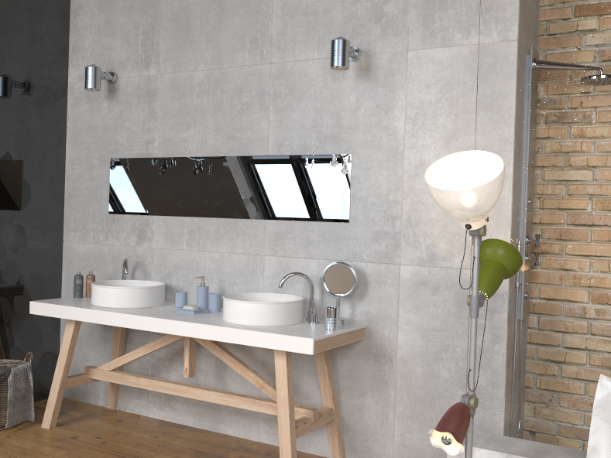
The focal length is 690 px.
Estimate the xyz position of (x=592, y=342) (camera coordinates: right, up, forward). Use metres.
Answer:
(1.07, -0.42, 2.53)

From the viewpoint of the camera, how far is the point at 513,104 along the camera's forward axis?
2.68 m

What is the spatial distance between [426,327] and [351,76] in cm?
142

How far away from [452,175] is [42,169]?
3348 millimetres

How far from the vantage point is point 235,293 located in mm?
3883

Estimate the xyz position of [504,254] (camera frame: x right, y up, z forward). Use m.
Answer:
(0.73, -0.09, 2.49)

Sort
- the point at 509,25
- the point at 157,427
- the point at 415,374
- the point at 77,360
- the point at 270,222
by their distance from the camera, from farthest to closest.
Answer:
the point at 77,360 > the point at 157,427 > the point at 270,222 > the point at 415,374 > the point at 509,25

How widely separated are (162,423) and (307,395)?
108 centimetres

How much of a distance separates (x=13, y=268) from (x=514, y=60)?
3496 millimetres

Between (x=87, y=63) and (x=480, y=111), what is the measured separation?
3.12 meters

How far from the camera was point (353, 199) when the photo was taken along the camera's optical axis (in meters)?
3.76

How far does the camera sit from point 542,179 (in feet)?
8.61

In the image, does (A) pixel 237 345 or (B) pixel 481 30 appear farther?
(A) pixel 237 345

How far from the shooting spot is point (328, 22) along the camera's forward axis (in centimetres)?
384

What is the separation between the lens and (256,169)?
408 centimetres

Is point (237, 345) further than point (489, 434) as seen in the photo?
Yes

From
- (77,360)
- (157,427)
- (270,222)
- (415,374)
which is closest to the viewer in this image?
(415,374)

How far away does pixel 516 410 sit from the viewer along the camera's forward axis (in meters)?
2.67

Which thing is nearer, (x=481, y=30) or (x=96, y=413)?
(x=481, y=30)

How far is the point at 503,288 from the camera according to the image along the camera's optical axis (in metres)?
2.70

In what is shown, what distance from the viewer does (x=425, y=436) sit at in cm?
353

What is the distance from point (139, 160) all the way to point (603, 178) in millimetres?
3020

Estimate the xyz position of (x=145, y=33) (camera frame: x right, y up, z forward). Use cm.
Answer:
(-105, 129, 455)
